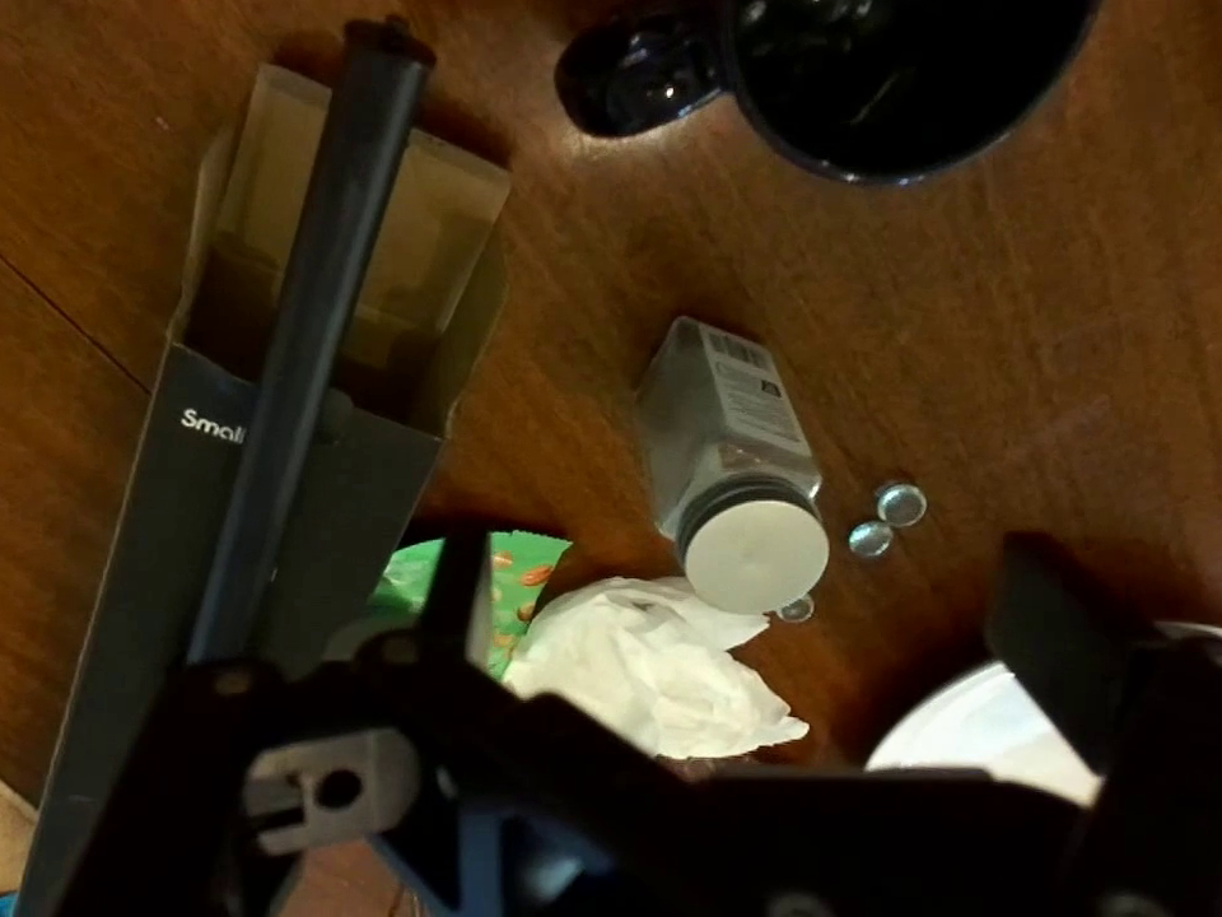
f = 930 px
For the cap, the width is 42 millimetres.
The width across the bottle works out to 53 millimetres.
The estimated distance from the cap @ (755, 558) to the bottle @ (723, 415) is 46 millimetres.
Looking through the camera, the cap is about 272 millimetres away.
